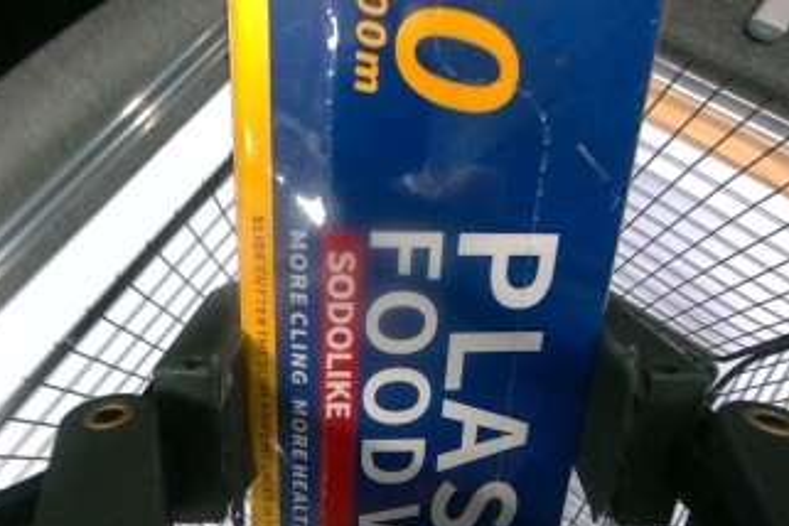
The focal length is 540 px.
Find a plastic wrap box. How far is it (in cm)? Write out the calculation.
Pixel: (443, 283)
Opposite edges: (276, 294), (605, 294)
Size in the image = 605 - 276 = 329 px
Actual size ≈ 4.1 cm
Distance = focal length * actual size / size in the image = 540 * 4.1 / 329 = 6.7 cm
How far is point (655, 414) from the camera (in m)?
0.063
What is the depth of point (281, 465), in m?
0.073
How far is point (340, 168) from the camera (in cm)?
6.3
